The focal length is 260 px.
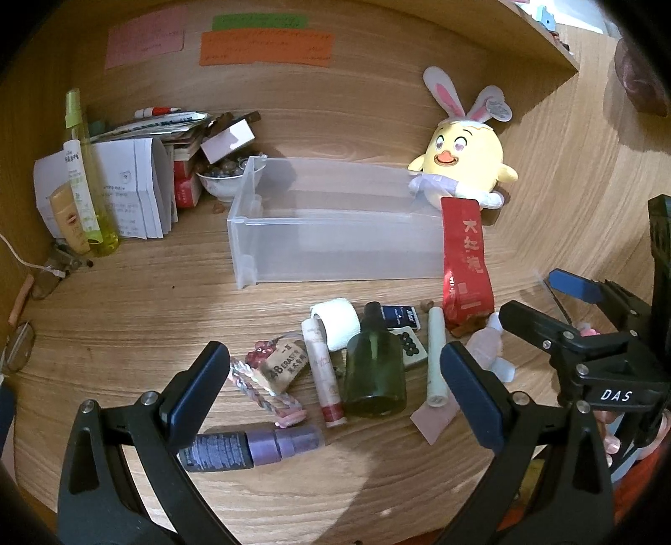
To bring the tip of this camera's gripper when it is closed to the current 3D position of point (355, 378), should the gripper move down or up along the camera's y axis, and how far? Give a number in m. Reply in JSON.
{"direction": "down", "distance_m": 0.030}

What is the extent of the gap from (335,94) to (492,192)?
30.2 cm

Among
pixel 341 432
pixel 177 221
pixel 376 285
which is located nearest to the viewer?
pixel 341 432

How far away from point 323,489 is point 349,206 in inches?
13.77

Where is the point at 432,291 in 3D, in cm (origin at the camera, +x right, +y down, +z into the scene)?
(10.8, 2.2, 27.0)

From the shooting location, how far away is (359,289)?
0.855ft

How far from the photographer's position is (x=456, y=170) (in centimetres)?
34.5

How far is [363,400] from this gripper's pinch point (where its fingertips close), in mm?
44

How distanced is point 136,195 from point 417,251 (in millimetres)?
333

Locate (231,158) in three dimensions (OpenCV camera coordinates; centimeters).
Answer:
(-15.1, -16.6, 33.1)

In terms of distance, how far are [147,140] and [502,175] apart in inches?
18.75

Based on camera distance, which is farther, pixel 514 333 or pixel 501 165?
pixel 501 165

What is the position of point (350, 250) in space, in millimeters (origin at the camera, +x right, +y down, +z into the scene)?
(15, -20, 237)

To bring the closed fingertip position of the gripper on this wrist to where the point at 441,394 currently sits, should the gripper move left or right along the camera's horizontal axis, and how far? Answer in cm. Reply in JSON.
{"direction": "right", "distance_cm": 7.4}

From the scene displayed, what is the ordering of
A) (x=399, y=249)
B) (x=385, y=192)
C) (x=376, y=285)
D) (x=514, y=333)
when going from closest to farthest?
(x=514, y=333), (x=399, y=249), (x=376, y=285), (x=385, y=192)

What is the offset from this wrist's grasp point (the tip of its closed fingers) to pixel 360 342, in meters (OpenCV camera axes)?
(0.017, 0.012, 0.036)

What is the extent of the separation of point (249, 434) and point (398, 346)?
4.42 inches

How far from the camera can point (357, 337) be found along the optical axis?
172mm

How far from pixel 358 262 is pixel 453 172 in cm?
23.7

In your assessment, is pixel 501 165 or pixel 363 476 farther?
pixel 501 165

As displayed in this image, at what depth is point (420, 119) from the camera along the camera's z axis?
0.405 m

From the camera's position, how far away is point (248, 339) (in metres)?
0.199

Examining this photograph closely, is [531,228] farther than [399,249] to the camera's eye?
Yes

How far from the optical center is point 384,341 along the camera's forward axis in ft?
0.537

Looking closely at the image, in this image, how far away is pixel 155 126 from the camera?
22.7cm

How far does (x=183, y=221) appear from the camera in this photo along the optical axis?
31.5 centimetres

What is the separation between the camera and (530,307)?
0.348 feet
